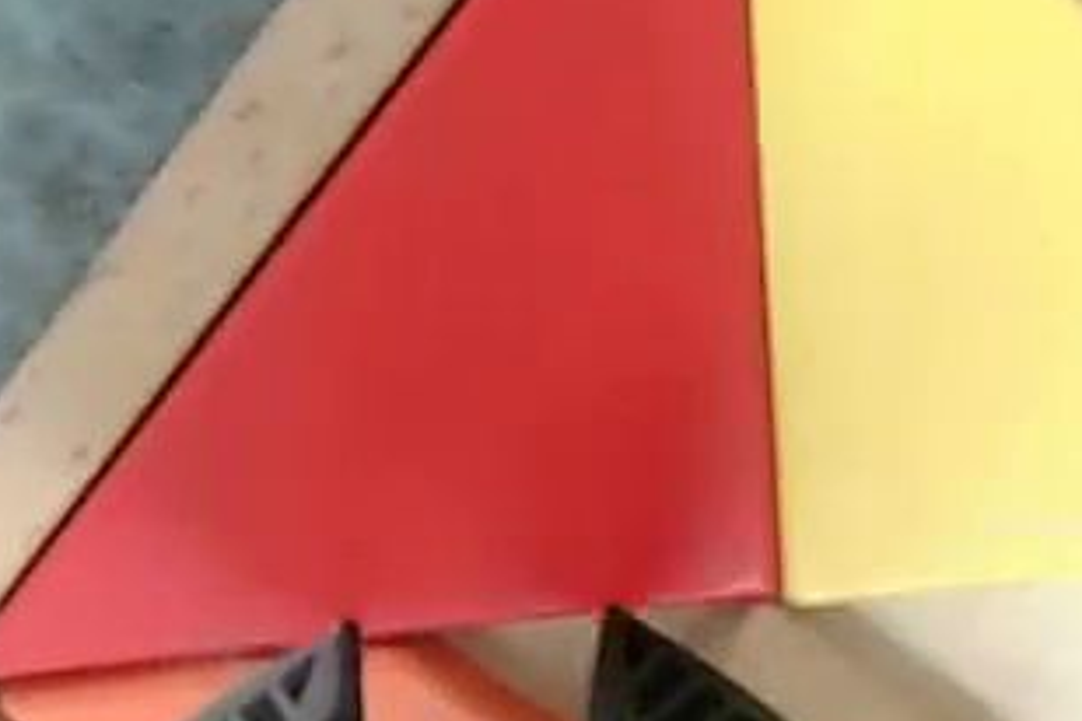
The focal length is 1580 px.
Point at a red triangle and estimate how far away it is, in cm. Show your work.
Pixel: (477, 407)
Edges: (337, 171), (772, 500)
Size in pixels = √((772 − 337)² + (500 − 171)²) = 545 px
True size ≈ 4.3 cm
Depth = focal length × true size ÷ size in pixels = 1580 × 4.3 ÷ 545 = 12.5 cm
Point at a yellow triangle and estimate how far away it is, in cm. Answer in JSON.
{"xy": [1076, 348], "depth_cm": 12.3}
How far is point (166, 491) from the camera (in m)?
0.13
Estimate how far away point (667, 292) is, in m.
0.12
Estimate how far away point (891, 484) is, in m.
0.13
